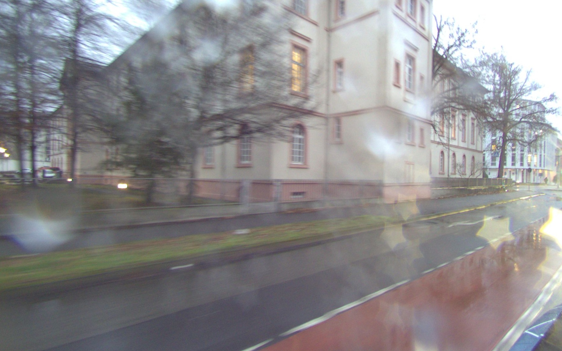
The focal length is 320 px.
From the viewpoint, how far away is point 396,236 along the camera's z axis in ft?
54.5

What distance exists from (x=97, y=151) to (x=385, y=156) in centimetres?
3541

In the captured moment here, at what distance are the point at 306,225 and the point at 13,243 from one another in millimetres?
6547

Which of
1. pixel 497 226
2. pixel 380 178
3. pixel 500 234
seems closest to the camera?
pixel 500 234

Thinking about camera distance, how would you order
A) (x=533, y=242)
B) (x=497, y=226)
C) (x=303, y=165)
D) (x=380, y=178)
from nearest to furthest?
(x=533, y=242) < (x=497, y=226) < (x=380, y=178) < (x=303, y=165)

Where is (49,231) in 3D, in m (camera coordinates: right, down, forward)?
(-5.35, 1.25, 7.31)

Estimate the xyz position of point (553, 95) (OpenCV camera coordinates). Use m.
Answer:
(29.48, -8.28, 34.18)

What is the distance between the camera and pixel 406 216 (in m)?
11.3

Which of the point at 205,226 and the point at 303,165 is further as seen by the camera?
the point at 303,165

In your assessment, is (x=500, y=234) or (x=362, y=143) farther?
(x=362, y=143)

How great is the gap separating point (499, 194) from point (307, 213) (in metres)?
21.6

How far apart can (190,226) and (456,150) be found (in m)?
34.3

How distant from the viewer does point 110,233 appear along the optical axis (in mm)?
7415

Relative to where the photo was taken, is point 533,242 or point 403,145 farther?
point 403,145

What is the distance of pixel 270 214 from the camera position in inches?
426

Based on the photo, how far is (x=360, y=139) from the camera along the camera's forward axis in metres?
17.0

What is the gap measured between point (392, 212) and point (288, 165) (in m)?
6.04

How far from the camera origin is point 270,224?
9.08 metres

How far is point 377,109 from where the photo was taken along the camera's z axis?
16.3m

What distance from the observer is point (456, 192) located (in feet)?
75.3

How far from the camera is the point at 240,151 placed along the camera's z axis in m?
17.9

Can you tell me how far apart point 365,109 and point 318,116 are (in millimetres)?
2668

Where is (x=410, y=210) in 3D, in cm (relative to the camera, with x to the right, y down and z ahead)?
(548, 142, 1342)
